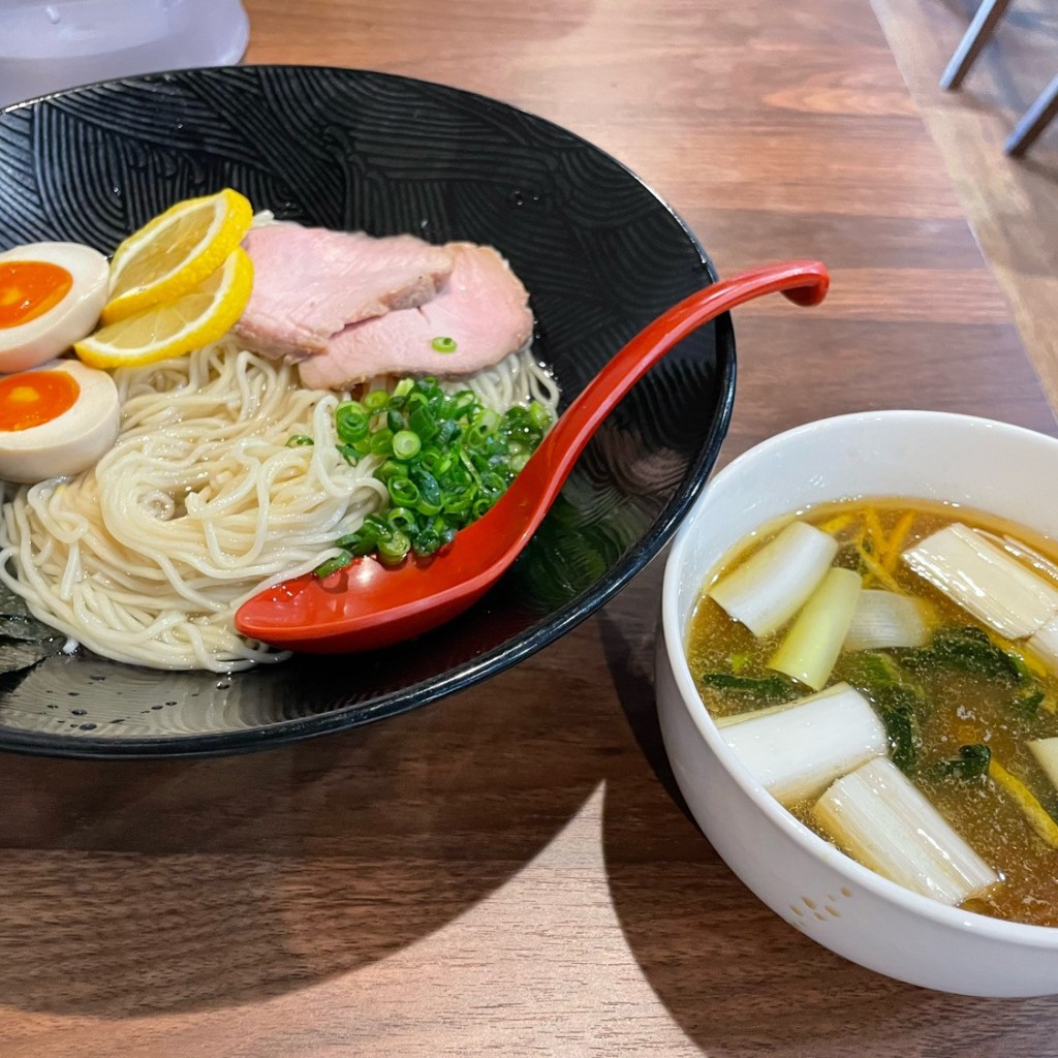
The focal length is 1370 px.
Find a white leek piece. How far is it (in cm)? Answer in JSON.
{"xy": [901, 834], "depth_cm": 28.4}
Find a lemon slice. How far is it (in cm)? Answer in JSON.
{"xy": [175, 320], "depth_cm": 37.6}
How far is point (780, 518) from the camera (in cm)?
33.4
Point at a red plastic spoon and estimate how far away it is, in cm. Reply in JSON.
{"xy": [515, 516], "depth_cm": 33.4}
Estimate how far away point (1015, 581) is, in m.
0.325
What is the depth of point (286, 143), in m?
0.415
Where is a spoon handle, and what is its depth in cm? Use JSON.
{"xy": [654, 349], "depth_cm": 33.0}
